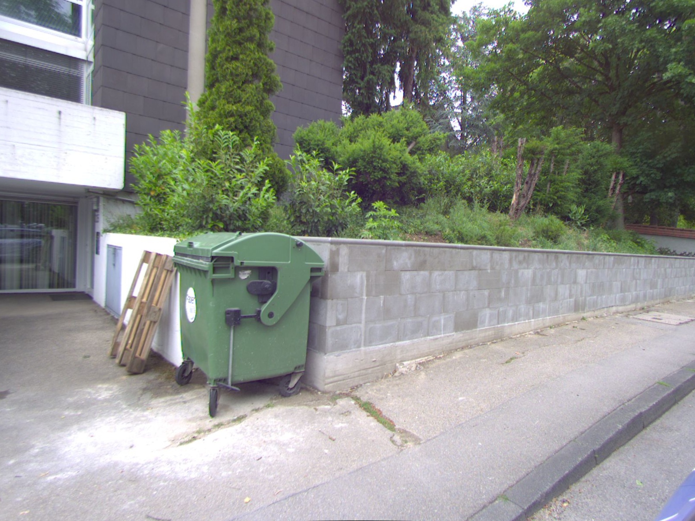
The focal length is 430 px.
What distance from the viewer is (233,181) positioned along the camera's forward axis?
16.1ft

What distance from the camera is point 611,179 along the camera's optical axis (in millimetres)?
14956

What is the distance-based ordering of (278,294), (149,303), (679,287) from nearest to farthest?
(278,294) < (149,303) < (679,287)

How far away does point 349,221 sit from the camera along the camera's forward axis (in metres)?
6.12

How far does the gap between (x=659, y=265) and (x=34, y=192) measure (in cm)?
1439

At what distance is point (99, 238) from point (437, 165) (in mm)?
7454

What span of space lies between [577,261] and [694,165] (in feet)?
44.2

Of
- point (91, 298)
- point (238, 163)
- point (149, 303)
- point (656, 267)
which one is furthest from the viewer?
point (656, 267)

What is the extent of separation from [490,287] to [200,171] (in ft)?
12.7

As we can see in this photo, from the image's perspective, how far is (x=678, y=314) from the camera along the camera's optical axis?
8.72 metres

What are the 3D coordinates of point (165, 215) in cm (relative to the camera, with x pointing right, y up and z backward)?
(-269, 64, -647)

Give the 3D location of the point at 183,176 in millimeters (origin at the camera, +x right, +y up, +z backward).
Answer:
(-1825, 907, -4889)

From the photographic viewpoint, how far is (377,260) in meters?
4.43

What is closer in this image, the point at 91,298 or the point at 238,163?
the point at 238,163

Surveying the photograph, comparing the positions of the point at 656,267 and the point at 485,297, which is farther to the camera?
the point at 656,267

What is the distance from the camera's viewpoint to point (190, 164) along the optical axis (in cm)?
452

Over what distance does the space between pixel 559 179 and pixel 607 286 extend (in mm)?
4991

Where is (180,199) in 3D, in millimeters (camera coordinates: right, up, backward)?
(-1800, 642, -4719)

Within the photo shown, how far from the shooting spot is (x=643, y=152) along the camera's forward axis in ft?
56.7

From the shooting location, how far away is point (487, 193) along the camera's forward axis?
11.6 metres

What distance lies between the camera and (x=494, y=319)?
19.2 feet

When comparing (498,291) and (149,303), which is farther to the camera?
(498,291)

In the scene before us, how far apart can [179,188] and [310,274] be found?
77.8 inches
